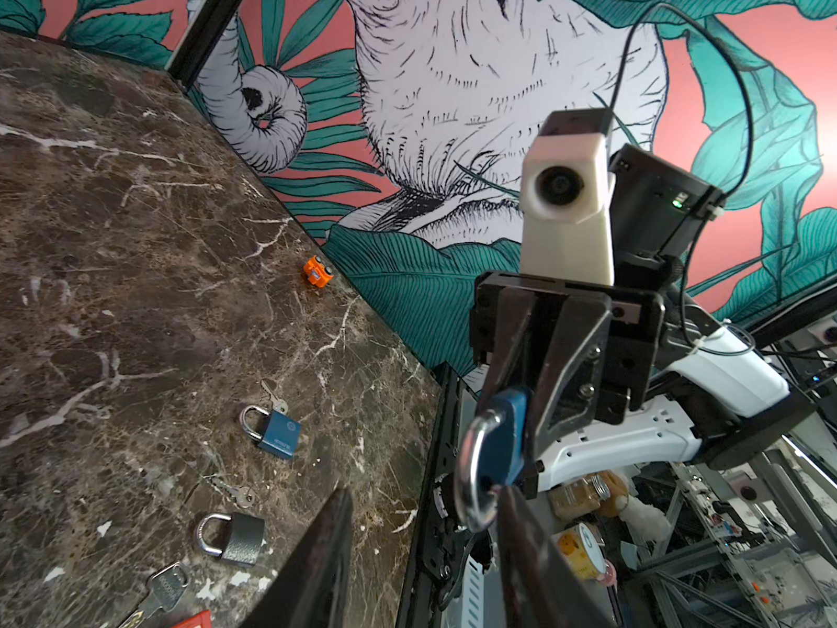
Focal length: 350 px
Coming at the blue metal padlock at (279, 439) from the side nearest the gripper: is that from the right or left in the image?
right

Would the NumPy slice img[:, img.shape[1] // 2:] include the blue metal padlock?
no

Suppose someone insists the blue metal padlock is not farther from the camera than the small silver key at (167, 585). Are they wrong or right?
wrong

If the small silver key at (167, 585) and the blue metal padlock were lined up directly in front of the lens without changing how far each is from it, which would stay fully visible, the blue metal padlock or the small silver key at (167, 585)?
the small silver key

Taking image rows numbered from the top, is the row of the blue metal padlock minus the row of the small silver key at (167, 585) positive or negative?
negative

